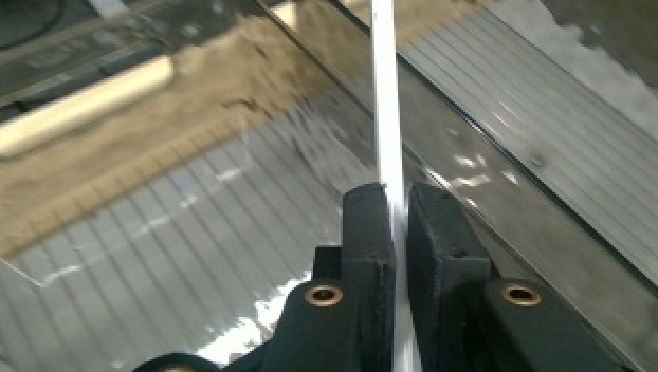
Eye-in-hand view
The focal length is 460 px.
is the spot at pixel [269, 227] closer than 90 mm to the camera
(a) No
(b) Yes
a
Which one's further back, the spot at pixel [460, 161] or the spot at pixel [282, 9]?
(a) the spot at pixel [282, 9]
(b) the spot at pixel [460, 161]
a
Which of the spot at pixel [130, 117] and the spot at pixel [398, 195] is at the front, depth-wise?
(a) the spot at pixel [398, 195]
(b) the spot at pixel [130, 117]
a
